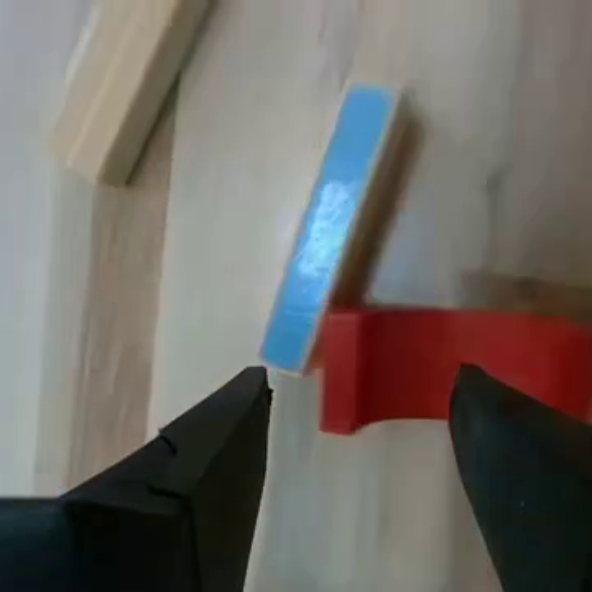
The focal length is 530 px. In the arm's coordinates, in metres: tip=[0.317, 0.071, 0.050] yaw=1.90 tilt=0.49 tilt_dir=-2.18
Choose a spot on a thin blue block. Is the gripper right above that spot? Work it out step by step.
Thin blue block: at (328, 231)
Where the gripper would land: (374, 383)
Error right in the picture: about -0.010 m
Error up in the picture: about 0.037 m
Picture right, in the arm's axes = (cos(yaw), sin(yaw)) = (cos(1.90), sin(1.90)) = (-0.323, 0.946)
Picture up, in the arm's axes = (-sin(yaw), cos(yaw)) = (-0.946, -0.323)
Move = error right * picture right + error up * picture up = -0.010 * (-0.323, 0.946) + 0.037 * (-0.946, -0.323) = (-0.032, -0.021) m
Target = tip + move = (0.317, 0.071) + (-0.032, -0.021) = (0.285, 0.050) m
Distance to move = sqrt((-0.032)^2 + (-0.021)^2) = 0.038 m
Lined up (within 0.02 m)? 0.038 >= 0.02, so no
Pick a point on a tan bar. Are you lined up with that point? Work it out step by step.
Tan bar: at (130, 84)
Where the gripper would land: (374, 383)
Error right in the picture: about -0.068 m
Error up in the picture: about 0.082 m
Picture right, in the arm's axes = (cos(yaw), sin(yaw)) = (cos(1.90), sin(1.90)) = (-0.323, 0.946)
Picture up, in the arm's axes = (-sin(yaw), cos(yaw)) = (-0.946, -0.323)
Move = error right * picture right + error up * picture up = -0.068 * (-0.323, 0.946) + 0.082 * (-0.946, -0.323) = (-0.056, -0.091) m
Target = tip + move = (0.317, 0.071) + (-0.056, -0.091) = (0.261, -0.020) m
Distance to move = sqrt((-0.056)^2 + (-0.091)^2) = 0.107 m
Lined up (within 0.02 m)? 0.107 >= 0.02, so no
